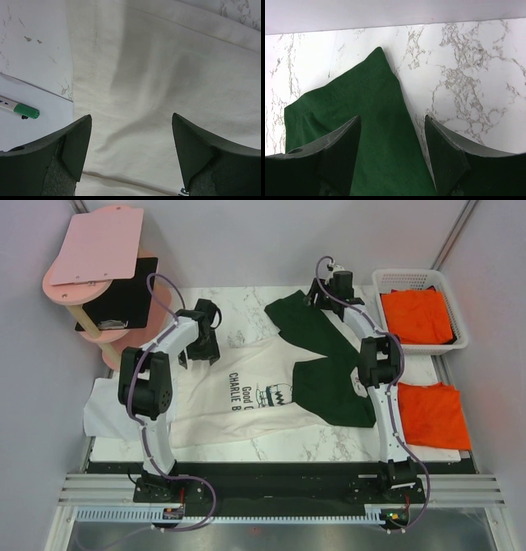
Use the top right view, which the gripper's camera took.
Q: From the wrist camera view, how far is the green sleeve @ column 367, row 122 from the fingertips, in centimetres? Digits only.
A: 4.2
